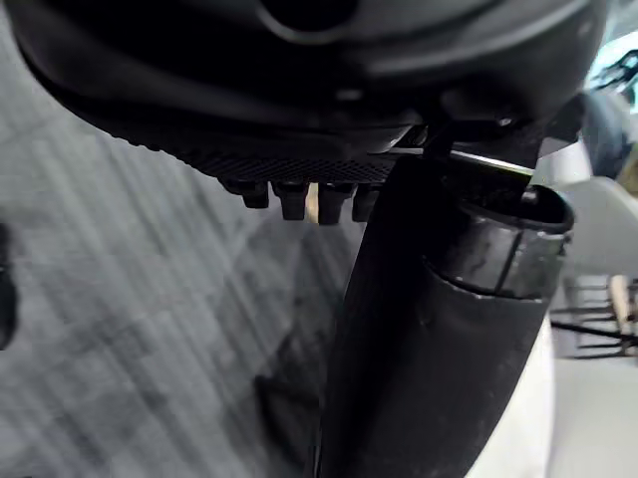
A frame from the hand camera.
The streaked grey striped carpet seen at 120,300 lies at roughly 596 mm from the camera.
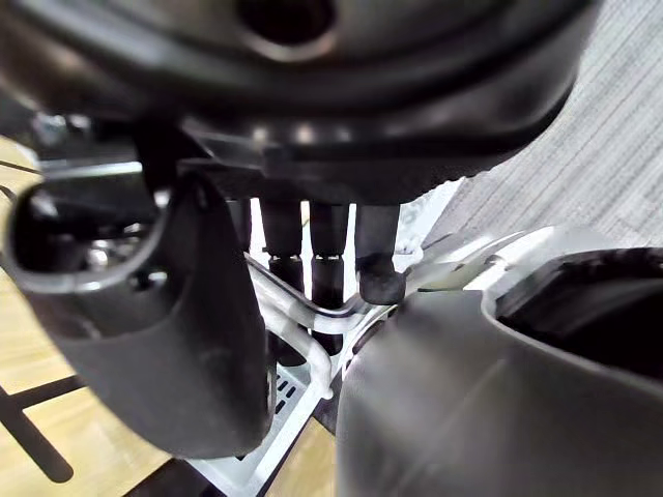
The white basket handle seen at 301,317 lies at roughly 115 mm from the camera.
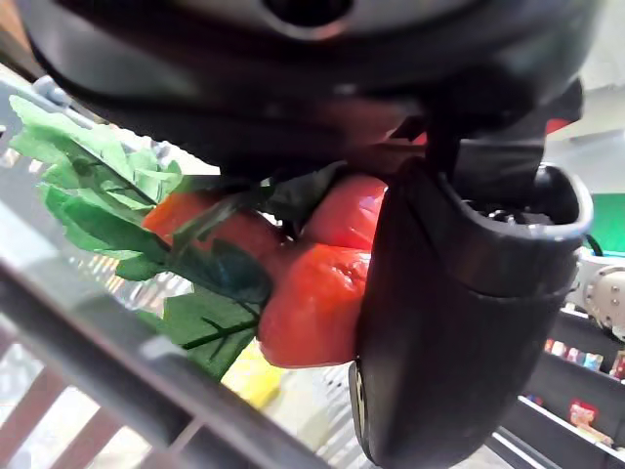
The spot at pixel 52,384 lies at roughly 92 mm from the camera.
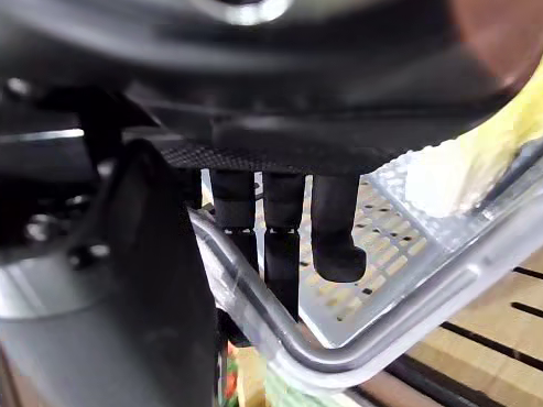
The spot at pixel 180,156 lies at roughly 73 mm from the camera.
